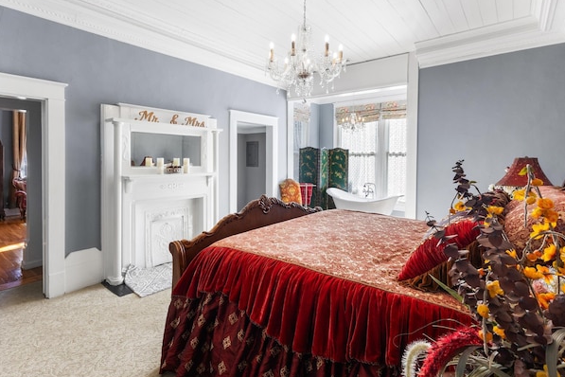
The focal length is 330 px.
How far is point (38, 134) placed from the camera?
371cm

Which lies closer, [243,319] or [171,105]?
[243,319]

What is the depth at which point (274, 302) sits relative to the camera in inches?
63.8

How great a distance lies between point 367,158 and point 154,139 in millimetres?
4450

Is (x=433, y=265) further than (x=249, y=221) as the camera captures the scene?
No

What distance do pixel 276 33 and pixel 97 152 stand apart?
2325mm

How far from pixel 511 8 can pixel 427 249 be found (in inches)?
117

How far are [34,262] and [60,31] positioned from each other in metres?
2.63

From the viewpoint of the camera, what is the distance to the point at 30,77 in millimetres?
2874

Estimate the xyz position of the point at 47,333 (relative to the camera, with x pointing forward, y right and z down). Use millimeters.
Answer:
(2414, -1734, 1074)

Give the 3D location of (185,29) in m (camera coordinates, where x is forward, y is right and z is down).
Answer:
(3.64, -1.07, -1.76)

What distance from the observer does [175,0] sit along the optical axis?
2971 mm

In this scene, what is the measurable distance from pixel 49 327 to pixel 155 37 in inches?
118

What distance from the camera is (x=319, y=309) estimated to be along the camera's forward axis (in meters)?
1.50

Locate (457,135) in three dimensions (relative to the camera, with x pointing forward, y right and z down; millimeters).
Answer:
(3870, 2082, -624)

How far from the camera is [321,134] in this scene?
23.9 feet

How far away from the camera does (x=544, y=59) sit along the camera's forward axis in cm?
333

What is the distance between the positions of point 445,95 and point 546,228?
385 centimetres

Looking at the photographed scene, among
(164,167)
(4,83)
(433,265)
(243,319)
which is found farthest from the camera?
(164,167)

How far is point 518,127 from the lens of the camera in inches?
138

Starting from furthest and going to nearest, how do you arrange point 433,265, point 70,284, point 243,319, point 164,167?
point 164,167
point 70,284
point 243,319
point 433,265

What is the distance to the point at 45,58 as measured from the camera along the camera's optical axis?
2.96 meters

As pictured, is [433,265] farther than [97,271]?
No
